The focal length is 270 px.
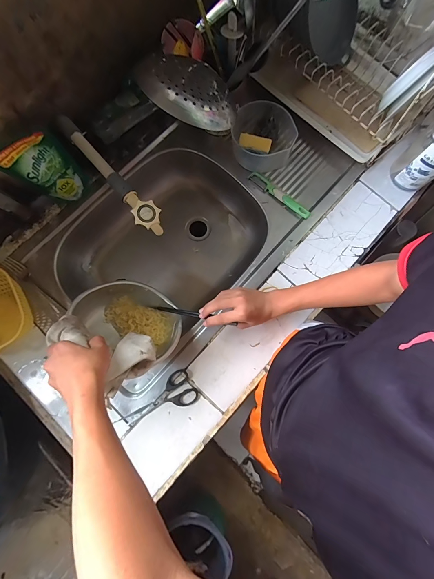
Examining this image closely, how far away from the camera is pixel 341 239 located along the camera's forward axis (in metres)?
0.598

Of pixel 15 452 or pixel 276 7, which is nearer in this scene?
pixel 276 7

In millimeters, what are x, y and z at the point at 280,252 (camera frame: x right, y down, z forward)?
(147, -87, 601)

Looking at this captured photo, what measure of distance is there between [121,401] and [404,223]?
916 millimetres

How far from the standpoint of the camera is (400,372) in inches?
8.39

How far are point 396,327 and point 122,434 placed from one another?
1.773 ft

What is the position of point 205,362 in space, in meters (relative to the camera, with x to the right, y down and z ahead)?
(-0.019, 0.148, 0.587)

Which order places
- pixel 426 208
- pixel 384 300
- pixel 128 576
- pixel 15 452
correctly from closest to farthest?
pixel 128 576 → pixel 384 300 → pixel 15 452 → pixel 426 208

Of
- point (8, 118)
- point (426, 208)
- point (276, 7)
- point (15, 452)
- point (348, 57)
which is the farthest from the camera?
point (426, 208)

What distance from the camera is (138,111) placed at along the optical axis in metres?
0.613

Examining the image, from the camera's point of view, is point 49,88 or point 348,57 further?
point 348,57

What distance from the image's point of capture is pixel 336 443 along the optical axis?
244mm

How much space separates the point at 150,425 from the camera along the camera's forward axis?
0.576 metres

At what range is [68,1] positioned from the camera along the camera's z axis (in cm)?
43.8

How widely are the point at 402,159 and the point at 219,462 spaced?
135.0cm

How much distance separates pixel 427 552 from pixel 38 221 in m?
0.798

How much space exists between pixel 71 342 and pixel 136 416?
9.59 inches

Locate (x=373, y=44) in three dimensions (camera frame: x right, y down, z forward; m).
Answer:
(0.415, -0.647, 0.642)

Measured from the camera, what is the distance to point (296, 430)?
11.97 inches

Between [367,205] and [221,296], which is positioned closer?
[221,296]

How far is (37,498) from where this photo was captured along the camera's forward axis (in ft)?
2.391

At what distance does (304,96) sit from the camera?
0.622 meters

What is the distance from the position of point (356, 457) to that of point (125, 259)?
0.709m
